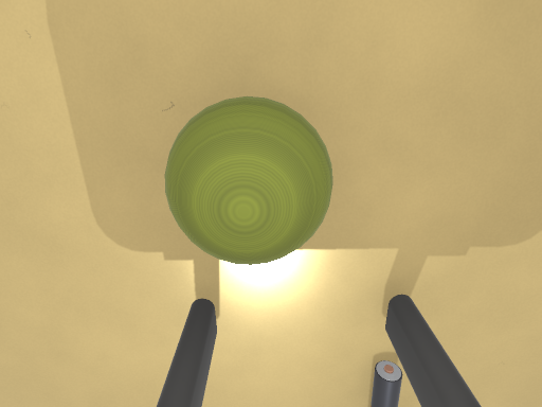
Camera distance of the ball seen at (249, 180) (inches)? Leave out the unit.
2.4

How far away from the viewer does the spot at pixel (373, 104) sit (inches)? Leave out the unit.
3.8

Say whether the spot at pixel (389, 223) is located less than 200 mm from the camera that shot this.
Yes.

